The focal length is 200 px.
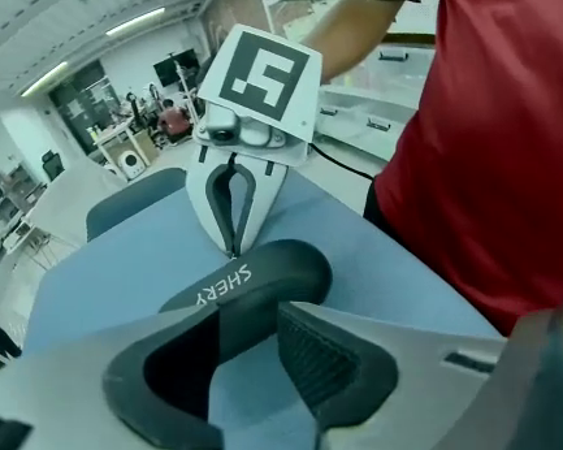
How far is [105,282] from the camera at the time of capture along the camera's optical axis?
234 millimetres

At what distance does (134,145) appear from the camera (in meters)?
2.357

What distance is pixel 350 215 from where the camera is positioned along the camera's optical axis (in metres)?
0.245

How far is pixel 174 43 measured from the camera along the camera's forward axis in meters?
3.381

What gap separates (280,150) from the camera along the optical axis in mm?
165

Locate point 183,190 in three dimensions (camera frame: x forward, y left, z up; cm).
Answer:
(35.4, 19.2, 6.7)

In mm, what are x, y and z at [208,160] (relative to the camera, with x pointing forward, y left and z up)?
(164, 65, 59)

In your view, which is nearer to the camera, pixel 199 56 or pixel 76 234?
pixel 76 234

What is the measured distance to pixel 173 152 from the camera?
2.838 meters

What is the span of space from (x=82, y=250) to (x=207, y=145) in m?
0.400

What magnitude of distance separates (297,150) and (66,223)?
736 mm

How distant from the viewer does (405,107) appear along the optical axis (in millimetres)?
994

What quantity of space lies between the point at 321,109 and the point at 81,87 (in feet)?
19.914

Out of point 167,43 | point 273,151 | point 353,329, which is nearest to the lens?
point 353,329

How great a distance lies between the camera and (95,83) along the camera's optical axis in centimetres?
289.7

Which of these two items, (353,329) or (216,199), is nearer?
(353,329)

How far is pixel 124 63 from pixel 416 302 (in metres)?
6.411

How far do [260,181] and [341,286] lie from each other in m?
0.129

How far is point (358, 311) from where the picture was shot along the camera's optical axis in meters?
0.174

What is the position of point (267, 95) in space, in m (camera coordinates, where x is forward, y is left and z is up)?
(0.120, 0.008, 0.090)

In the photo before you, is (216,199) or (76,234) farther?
(76,234)

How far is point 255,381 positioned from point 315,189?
242mm

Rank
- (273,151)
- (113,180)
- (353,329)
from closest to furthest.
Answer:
1. (353,329)
2. (273,151)
3. (113,180)
